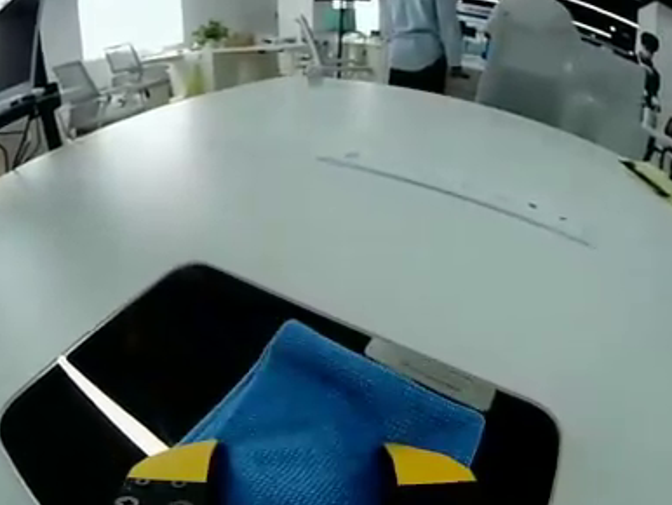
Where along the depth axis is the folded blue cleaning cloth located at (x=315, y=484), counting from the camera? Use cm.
9.4 cm

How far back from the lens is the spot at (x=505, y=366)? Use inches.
6.7 in

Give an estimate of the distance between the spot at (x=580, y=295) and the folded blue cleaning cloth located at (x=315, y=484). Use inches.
9.1 in

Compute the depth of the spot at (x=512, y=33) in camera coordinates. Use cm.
78.8 cm

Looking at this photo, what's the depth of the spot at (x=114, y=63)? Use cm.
294.5 cm

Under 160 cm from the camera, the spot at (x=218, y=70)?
no

